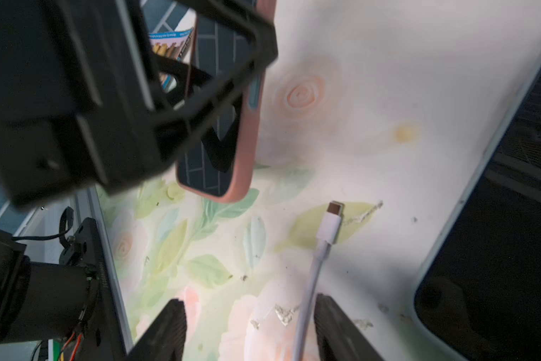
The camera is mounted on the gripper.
Tell me which way, left or right, the TCP should go for the phone located at x=496, y=299.
=> Right
Let me know the depth of the phone located at x=496, y=299. Give it in millimeters.
=> About 93 millimeters
